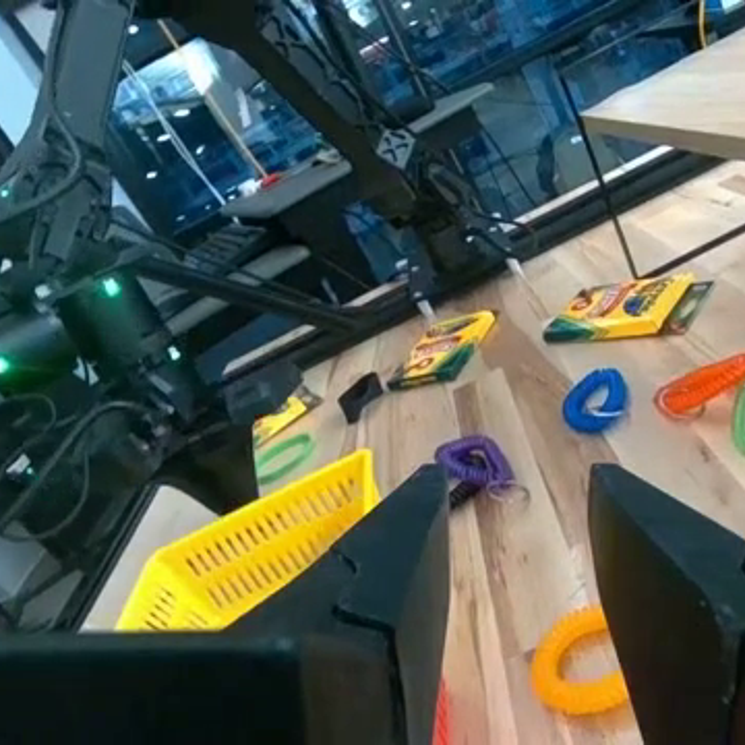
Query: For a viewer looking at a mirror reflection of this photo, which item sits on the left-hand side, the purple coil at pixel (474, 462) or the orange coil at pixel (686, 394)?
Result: The orange coil.
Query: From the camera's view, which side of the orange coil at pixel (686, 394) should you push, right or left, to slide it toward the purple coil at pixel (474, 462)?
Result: Right.
